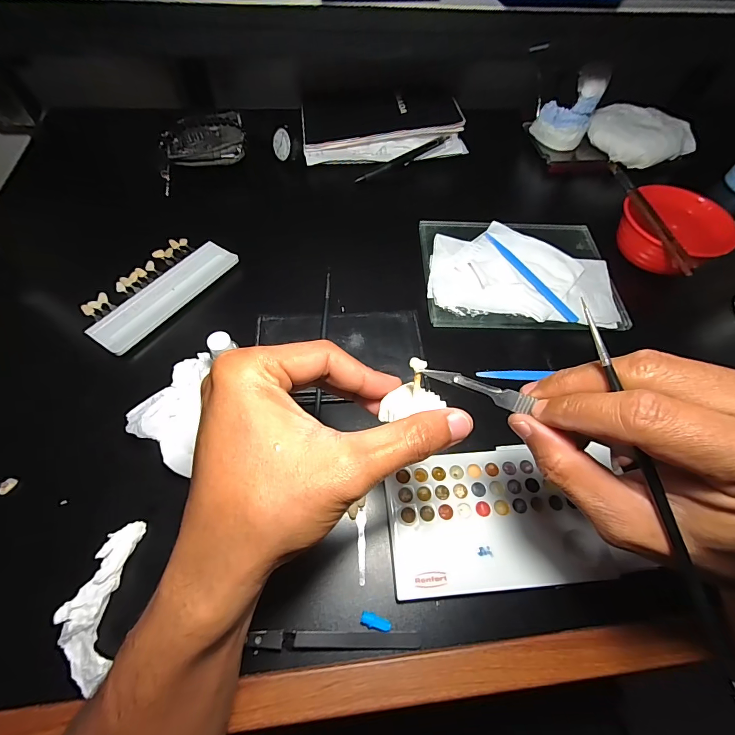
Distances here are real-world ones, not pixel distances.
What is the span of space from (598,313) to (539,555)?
243mm

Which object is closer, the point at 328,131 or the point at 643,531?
the point at 643,531

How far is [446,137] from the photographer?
0.487 meters

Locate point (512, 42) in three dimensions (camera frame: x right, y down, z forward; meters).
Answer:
(0.188, -0.423, 0.481)

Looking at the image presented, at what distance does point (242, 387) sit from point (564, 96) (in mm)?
625

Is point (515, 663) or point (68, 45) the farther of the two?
point (68, 45)

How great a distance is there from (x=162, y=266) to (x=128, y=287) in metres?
0.040

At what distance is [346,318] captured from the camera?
34.8cm

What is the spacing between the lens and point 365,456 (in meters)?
0.152

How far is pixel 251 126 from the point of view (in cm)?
49.8

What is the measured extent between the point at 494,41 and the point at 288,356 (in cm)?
55.8

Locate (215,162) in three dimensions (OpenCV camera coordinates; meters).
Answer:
(-0.185, -0.250, 0.450)

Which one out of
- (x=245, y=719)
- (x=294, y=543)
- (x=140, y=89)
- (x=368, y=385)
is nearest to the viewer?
(x=294, y=543)

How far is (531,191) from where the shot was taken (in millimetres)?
578

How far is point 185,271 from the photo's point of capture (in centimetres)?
37.9

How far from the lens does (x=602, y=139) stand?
1.628 ft

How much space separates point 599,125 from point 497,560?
56.8cm

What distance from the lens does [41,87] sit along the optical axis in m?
0.496

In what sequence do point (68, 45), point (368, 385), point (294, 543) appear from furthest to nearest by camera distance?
point (68, 45) > point (368, 385) > point (294, 543)

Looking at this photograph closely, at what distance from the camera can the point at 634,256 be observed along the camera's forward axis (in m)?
0.407

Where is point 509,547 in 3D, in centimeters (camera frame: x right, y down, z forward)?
(9.8, 12.5, 25.6)

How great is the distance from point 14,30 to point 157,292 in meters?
0.393
